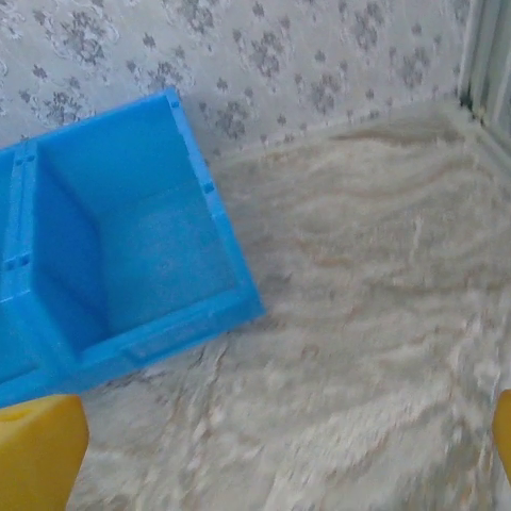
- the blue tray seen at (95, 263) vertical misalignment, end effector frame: Down: 11.6cm.
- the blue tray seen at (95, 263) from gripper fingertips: 38.6cm.
